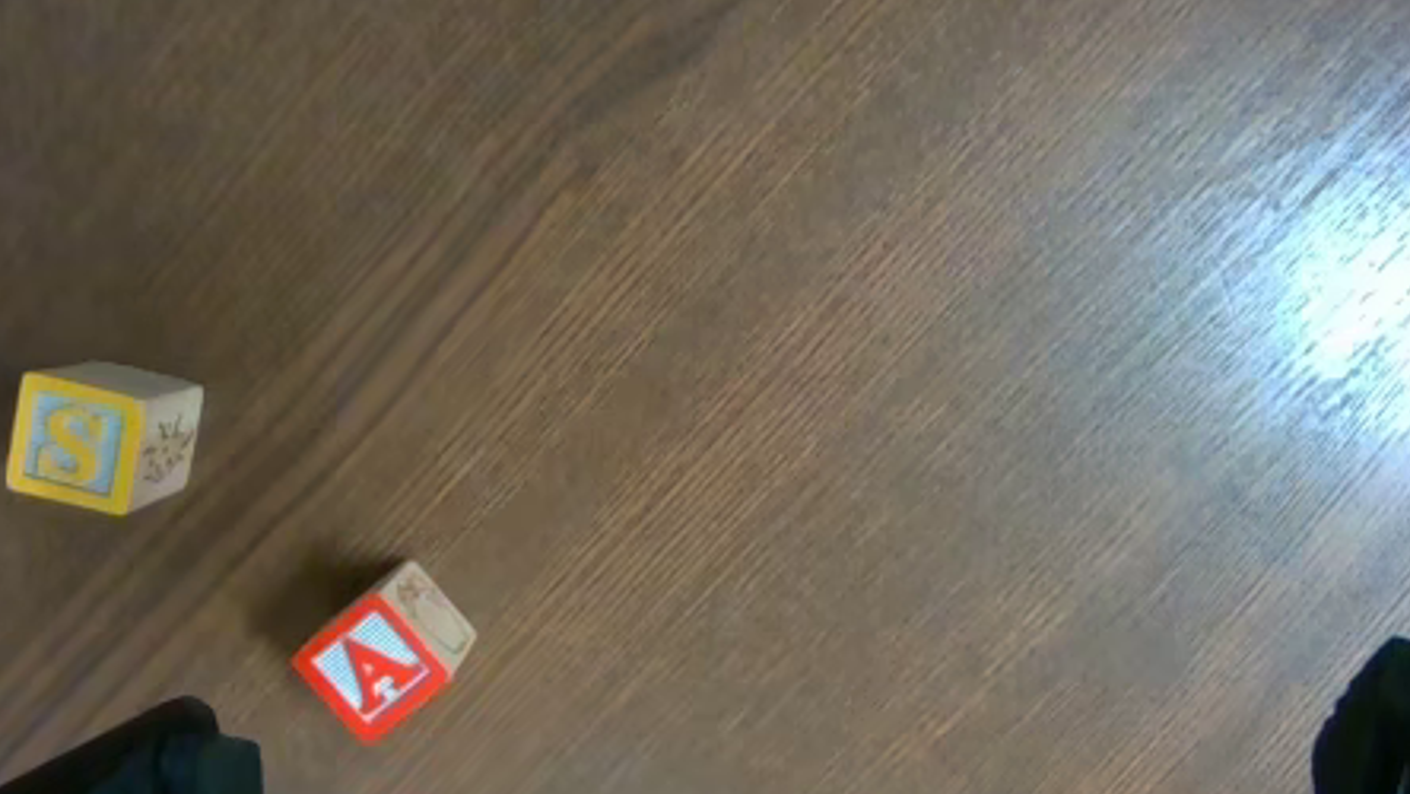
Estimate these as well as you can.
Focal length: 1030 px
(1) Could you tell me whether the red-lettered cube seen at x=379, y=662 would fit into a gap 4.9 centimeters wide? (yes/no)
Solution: Yes.
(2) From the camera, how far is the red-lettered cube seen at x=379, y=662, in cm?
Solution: Approx. 26.2 centimeters.
